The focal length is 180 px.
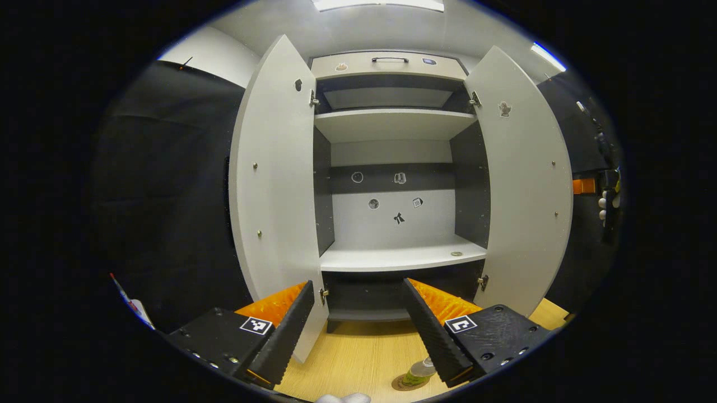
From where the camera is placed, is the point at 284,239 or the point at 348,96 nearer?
the point at 284,239

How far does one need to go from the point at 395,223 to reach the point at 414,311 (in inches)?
22.51

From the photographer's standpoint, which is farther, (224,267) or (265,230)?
(224,267)

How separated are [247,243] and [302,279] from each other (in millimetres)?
182

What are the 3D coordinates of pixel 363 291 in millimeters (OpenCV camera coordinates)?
(22, 357, 572)

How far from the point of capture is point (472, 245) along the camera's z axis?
1.540 ft

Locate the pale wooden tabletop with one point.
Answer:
[358,358]

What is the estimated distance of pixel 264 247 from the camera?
0.206m

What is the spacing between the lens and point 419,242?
0.610 m

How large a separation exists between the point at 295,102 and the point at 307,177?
0.608ft

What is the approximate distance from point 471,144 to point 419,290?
0.542 meters

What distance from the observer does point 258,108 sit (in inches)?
7.16

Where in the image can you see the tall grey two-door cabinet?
(392,123)

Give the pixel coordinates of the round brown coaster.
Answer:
[404, 383]

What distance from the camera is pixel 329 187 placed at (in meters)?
0.640

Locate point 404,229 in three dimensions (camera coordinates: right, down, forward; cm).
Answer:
(17.8, 11.2, 66.7)

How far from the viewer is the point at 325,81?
1.363 feet

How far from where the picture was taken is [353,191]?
0.670 metres

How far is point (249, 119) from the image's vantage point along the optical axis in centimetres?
16.9

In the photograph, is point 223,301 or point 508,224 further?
point 223,301
